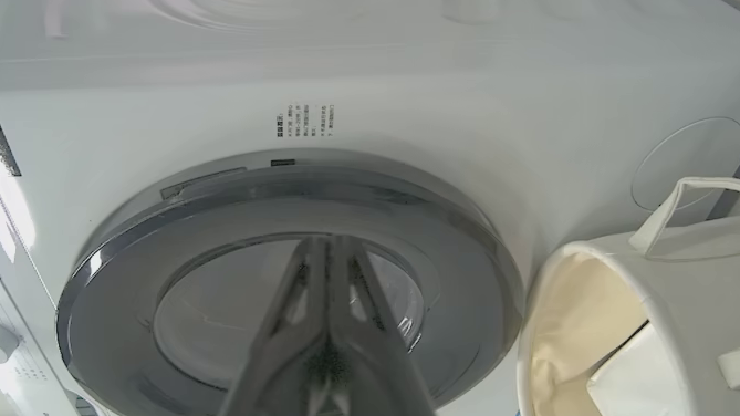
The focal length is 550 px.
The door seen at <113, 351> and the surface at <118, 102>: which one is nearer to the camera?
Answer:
the surface at <118, 102>
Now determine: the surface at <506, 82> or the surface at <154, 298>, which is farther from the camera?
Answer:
the surface at <154, 298>
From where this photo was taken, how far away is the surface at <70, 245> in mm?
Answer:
approx. 492 mm
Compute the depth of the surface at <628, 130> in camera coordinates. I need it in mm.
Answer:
approx. 502 mm
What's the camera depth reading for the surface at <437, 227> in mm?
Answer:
approx. 485 mm
